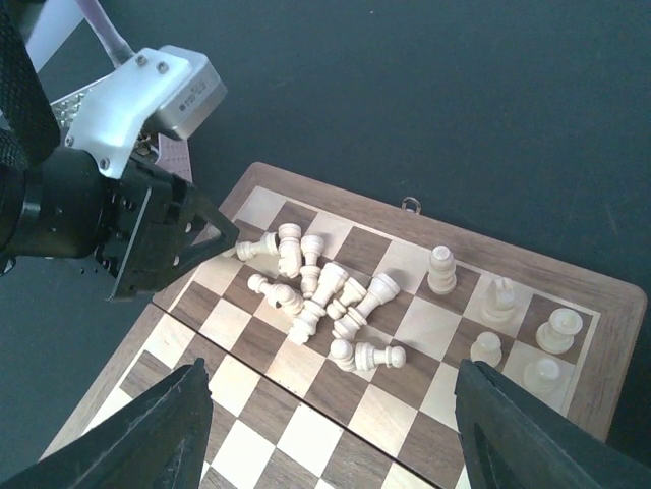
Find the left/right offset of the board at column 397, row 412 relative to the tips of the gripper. Roughly 38 millimetres right.
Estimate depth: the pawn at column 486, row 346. Close to 201 millimetres.
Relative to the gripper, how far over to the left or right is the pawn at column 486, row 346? Just about 79 millimetres right.
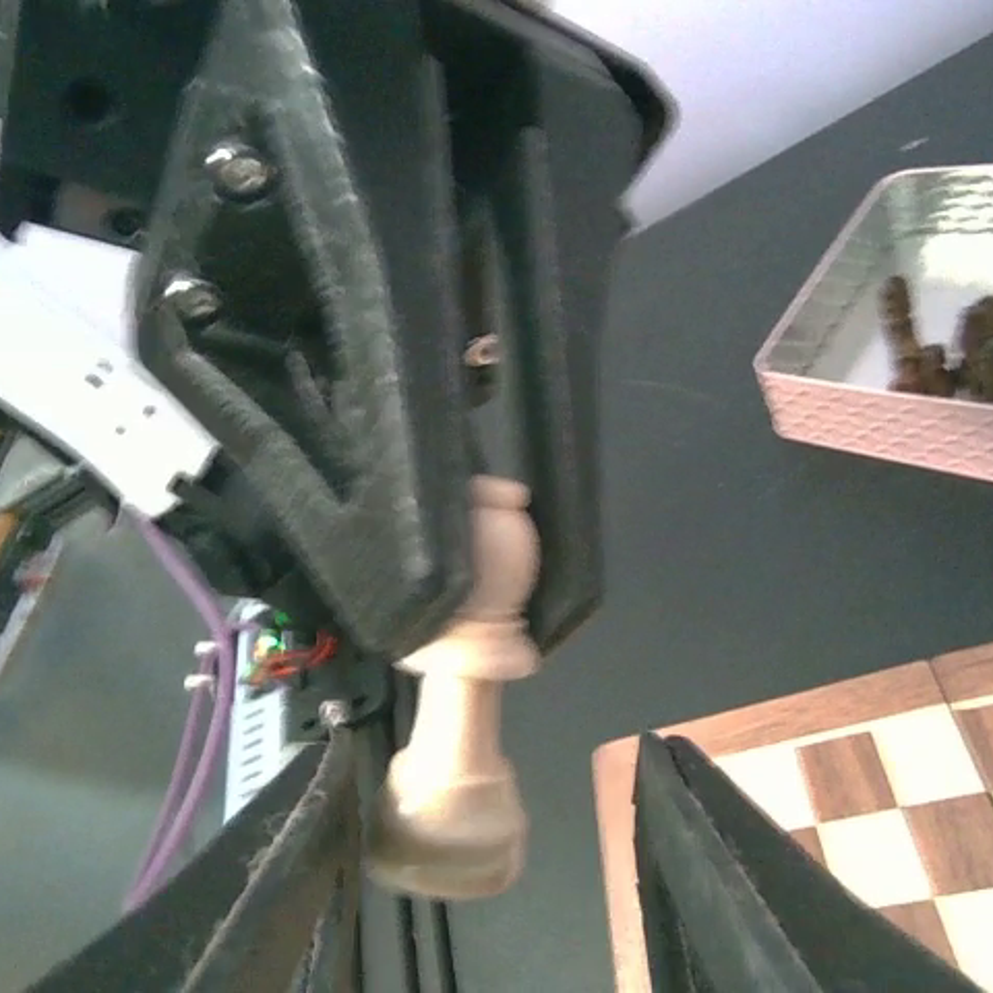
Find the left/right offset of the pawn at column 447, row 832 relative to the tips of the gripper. Roughly 5 millimetres left.
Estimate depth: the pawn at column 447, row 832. Close to 80 millimetres.
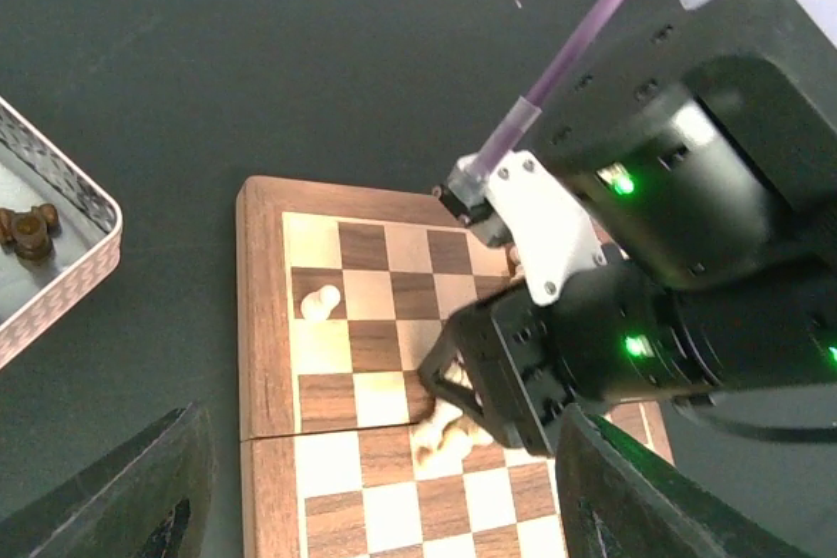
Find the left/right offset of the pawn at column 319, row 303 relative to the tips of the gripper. Roughly 37 millimetres left.
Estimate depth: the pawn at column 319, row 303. Close to 290 millimetres.
